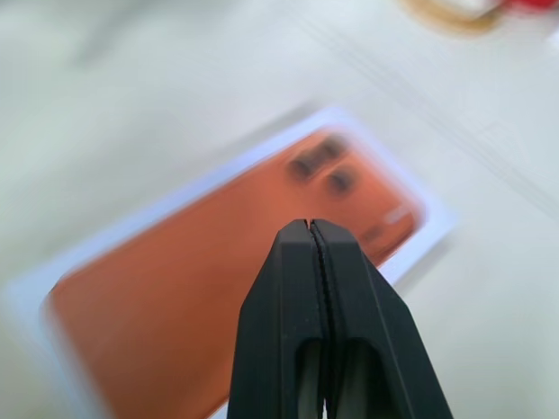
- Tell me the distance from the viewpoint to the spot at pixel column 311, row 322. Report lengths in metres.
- It's 0.061 metres away.
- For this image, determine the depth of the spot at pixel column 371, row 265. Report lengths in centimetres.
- Estimated at 7.4 centimetres.
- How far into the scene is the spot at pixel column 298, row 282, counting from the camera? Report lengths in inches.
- Close to 2.7 inches.
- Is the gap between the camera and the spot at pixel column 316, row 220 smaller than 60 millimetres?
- No.
